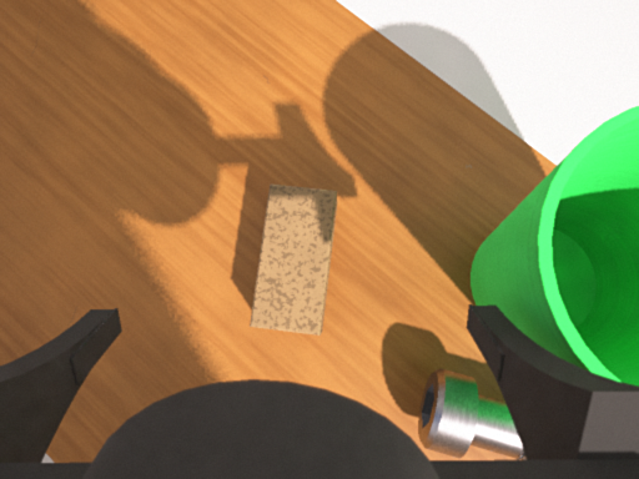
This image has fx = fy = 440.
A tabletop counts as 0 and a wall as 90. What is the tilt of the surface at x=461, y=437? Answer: approx. 20°
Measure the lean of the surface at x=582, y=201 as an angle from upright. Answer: approx. 7°
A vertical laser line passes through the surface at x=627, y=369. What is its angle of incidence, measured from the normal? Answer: approx. 83°
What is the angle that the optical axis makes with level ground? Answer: approx. 81°
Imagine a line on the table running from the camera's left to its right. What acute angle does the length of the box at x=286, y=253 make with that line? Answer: approx. 83°
